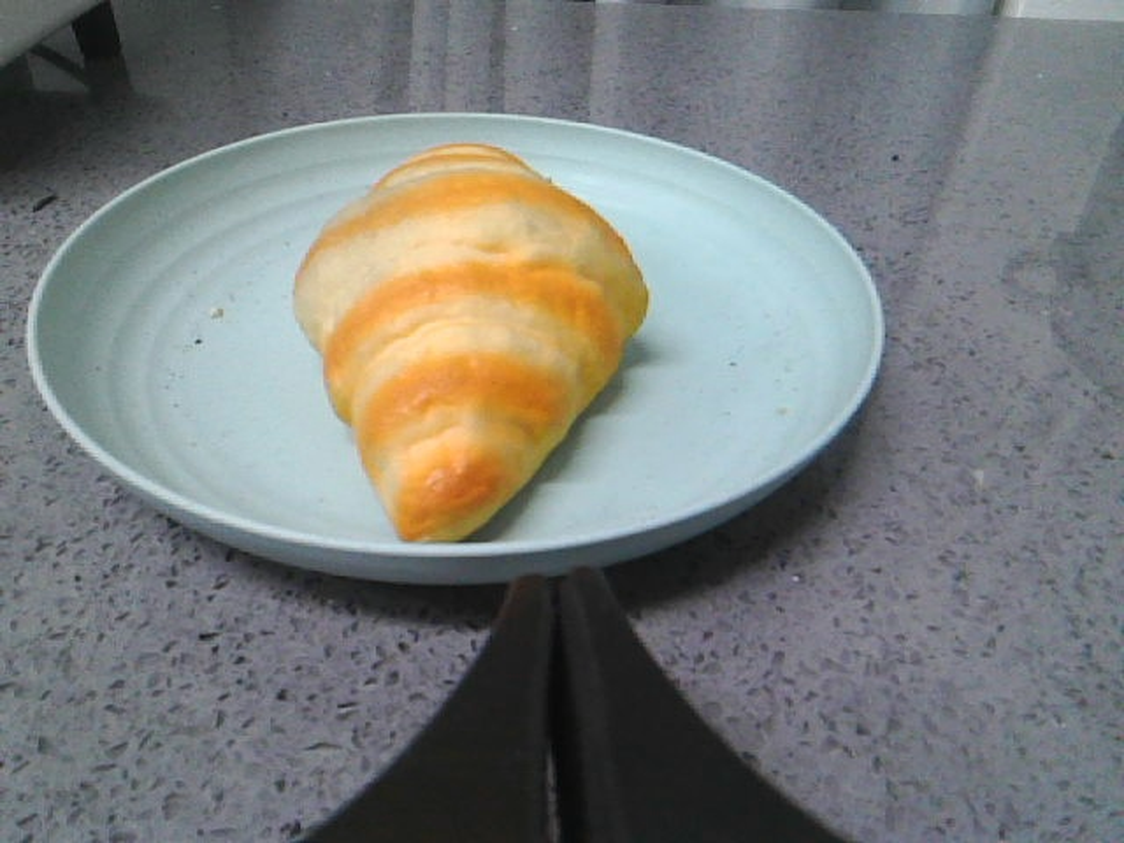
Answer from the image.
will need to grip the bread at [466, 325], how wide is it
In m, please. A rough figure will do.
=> Around 0.07 meters across.
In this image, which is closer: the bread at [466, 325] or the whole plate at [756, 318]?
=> Going with the bread.
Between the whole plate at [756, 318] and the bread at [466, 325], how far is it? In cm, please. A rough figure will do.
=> My estimate is 10 centimeters.
